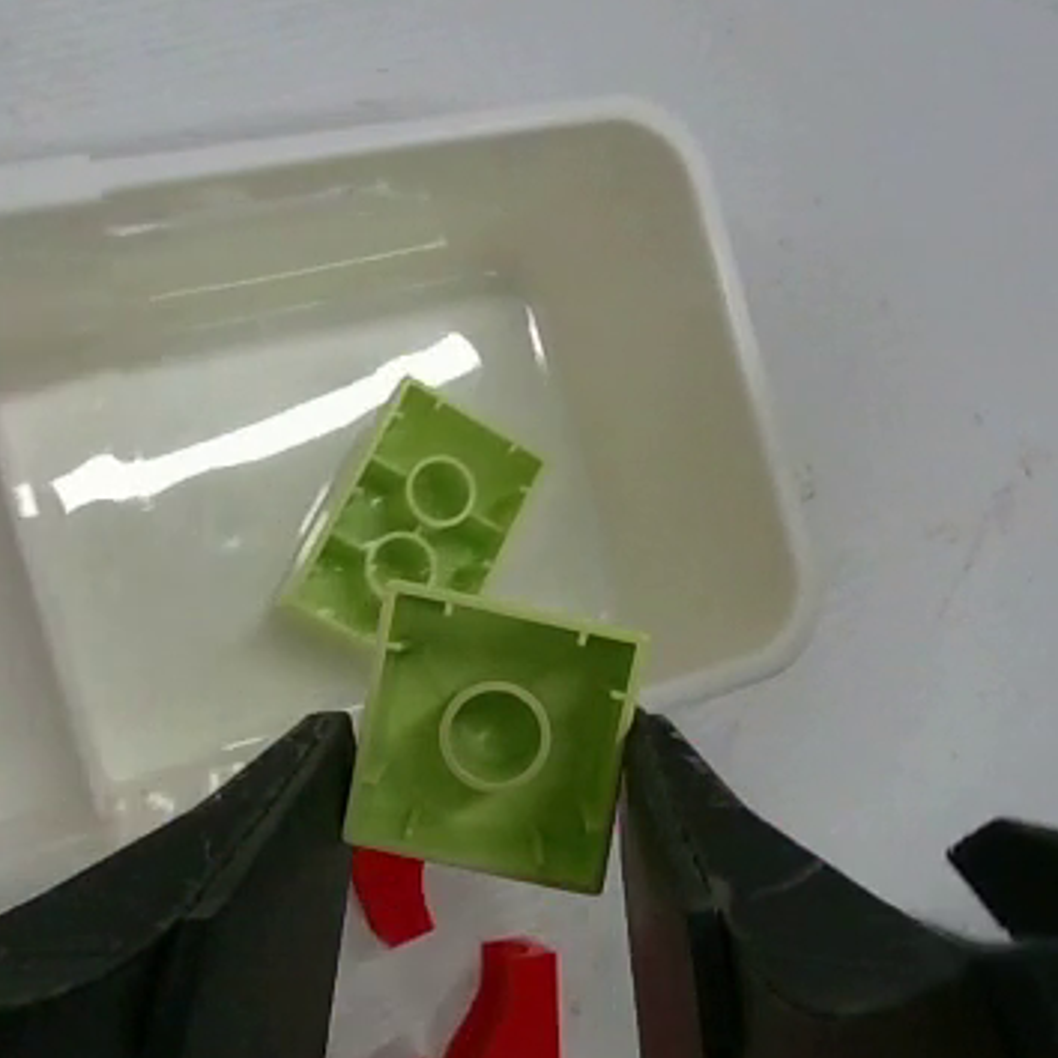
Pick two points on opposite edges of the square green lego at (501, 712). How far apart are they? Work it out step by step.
True size ~ 3.0 cm
Opposite edges: (469, 869), (522, 611)
Size in pixels = sqrt((522 - 469)**2 + (869 - 611)**2) = 263 px
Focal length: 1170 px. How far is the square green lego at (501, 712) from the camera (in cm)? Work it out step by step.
Distance from the camera = focal length * true size / size in pixels = 1170 * 3.0 / 263 = 13.3 cm
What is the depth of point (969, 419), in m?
0.285
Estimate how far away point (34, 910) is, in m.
0.084
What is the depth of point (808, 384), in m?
0.270
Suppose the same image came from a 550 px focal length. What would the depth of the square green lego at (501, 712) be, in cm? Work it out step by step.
Distance from the camera = focal length * true size / size in pixels = 550 * 3.0 / 263 = 6.3 cm
